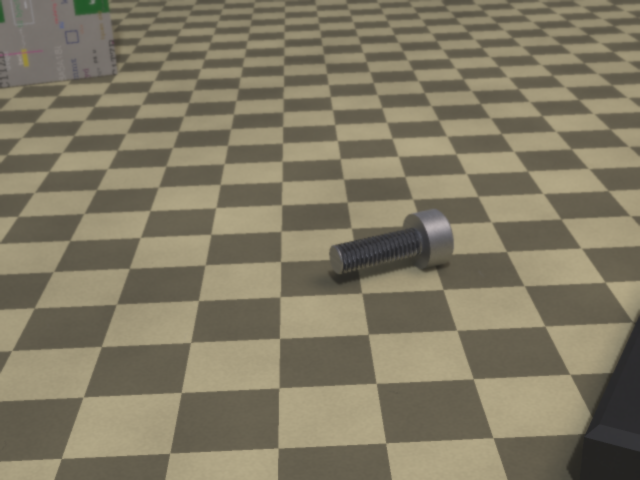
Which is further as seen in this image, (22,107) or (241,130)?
(22,107)

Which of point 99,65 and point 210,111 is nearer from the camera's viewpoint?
point 210,111

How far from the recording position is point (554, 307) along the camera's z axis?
0.744 feet

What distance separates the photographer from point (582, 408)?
7.39 inches

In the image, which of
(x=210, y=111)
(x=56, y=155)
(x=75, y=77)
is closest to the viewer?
(x=56, y=155)

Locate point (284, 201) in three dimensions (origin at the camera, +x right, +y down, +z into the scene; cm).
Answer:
(-1.2, -1.2, 29.7)

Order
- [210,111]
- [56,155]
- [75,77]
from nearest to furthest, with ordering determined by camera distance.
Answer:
[56,155], [210,111], [75,77]

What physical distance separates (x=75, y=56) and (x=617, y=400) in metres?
0.353

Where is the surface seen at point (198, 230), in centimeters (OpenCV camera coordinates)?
(-3.7, -0.3, 27.8)

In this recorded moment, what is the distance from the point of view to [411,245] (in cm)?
24.3

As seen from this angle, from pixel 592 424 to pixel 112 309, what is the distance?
4.91 inches

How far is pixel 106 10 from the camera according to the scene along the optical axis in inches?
17.57

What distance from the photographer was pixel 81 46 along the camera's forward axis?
0.448m

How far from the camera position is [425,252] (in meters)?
0.243

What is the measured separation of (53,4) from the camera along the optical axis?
1.433 feet

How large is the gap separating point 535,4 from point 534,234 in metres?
0.371

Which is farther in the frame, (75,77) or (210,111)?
(75,77)

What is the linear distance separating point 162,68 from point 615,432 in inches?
14.17

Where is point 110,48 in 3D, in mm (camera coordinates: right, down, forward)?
(-104, -95, 454)

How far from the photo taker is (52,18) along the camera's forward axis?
43.9 cm

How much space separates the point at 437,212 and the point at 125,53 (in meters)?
0.310

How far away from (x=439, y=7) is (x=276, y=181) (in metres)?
0.327

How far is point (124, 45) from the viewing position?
525mm
